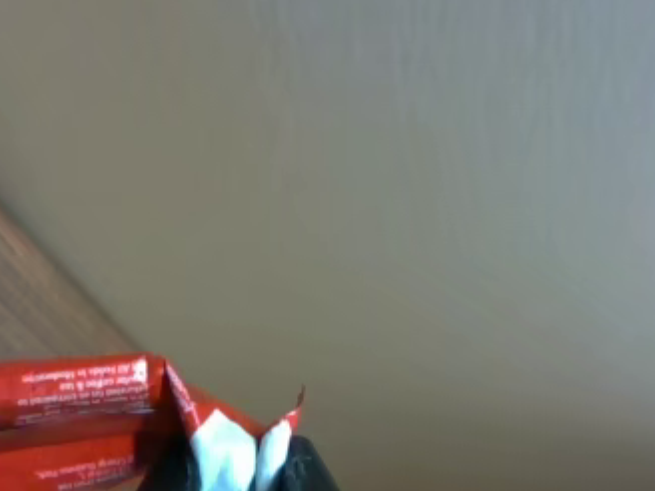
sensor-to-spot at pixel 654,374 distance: 40.3 centimeters
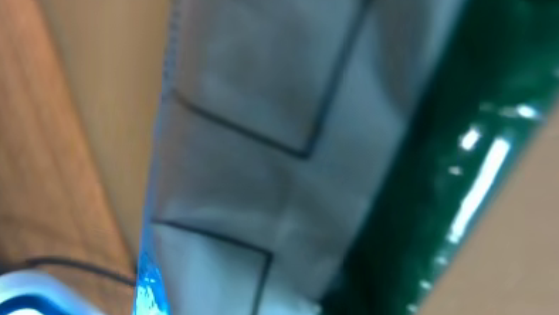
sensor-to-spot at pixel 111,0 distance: 26.3 centimeters
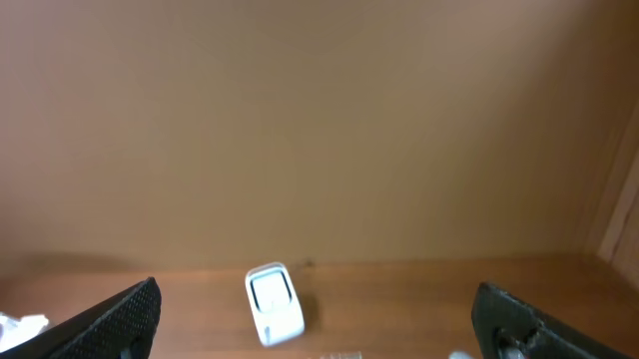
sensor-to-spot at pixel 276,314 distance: 60.9 centimeters
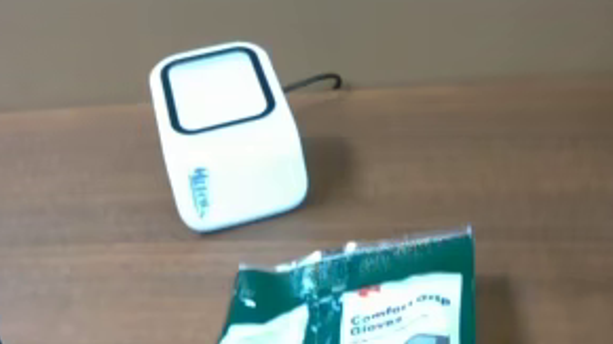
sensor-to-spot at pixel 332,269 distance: 38.3 centimeters
